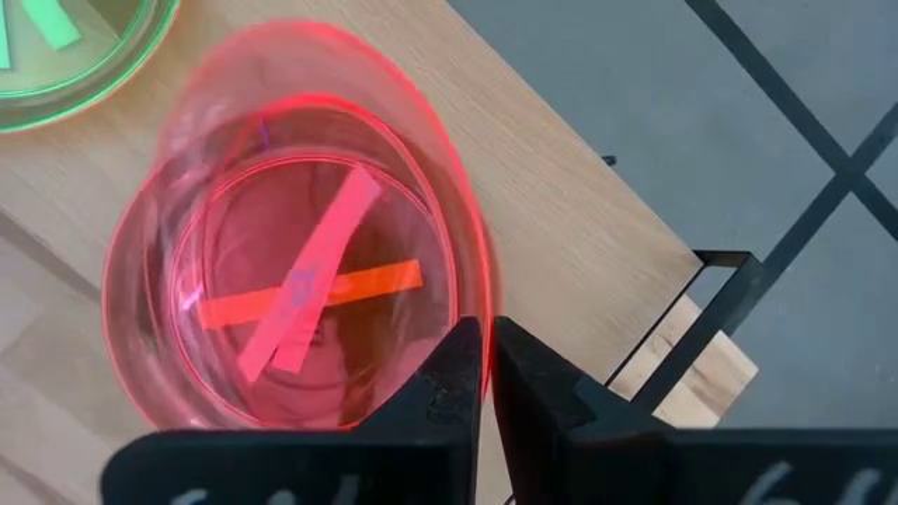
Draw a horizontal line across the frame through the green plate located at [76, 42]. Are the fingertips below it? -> Yep
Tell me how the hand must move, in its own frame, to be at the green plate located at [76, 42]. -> 163 mm to the left; 73 mm up; 108 mm forward
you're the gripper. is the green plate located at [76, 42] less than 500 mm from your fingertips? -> Yep
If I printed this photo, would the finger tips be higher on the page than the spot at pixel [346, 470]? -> Yep
